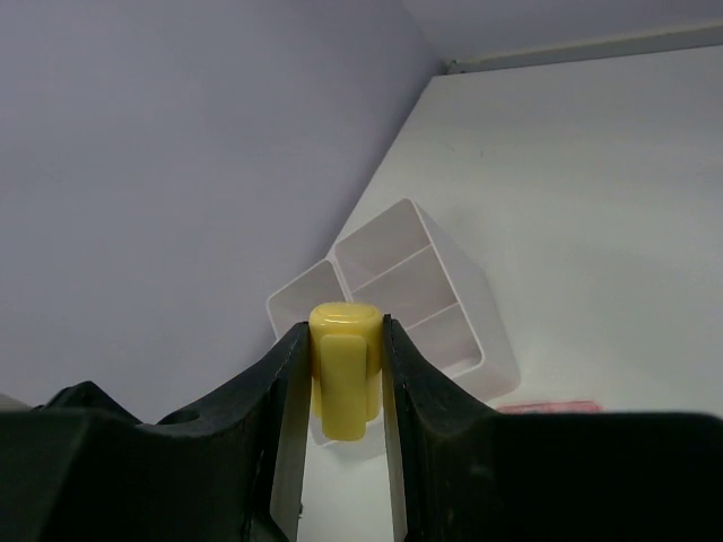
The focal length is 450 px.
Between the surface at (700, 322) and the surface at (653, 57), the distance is 11.6 inches.
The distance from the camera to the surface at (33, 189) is 18.4 inches.
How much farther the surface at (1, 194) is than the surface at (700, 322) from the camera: 5.2 inches.
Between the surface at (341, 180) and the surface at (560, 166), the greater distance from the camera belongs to the surface at (341, 180).
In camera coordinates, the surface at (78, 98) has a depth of 18.5 inches.
